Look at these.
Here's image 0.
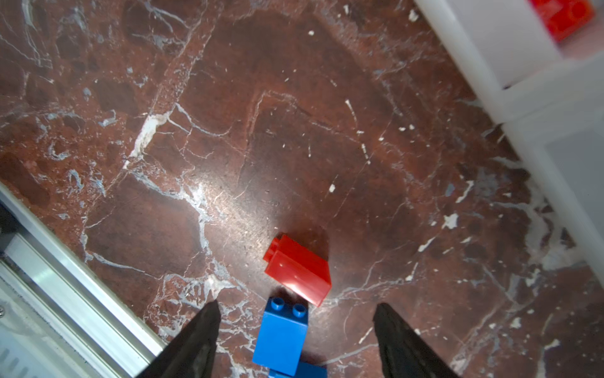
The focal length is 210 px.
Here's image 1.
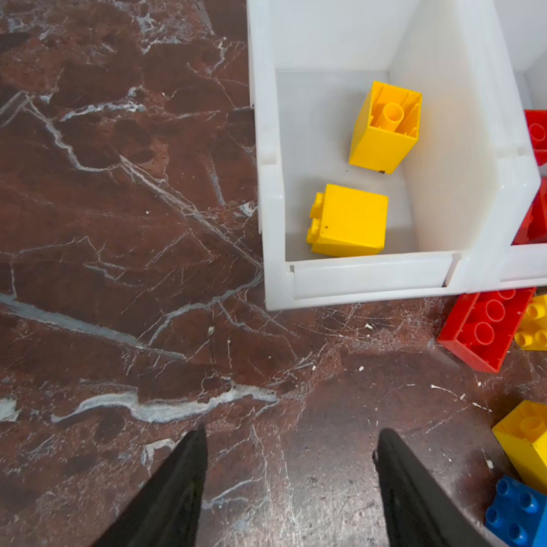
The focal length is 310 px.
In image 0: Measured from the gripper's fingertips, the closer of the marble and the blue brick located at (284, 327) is the blue brick.
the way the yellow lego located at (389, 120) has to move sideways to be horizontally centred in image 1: left.
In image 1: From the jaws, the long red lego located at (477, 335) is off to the right as seen in the photo.
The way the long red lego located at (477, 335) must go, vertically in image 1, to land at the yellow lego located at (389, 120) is up.
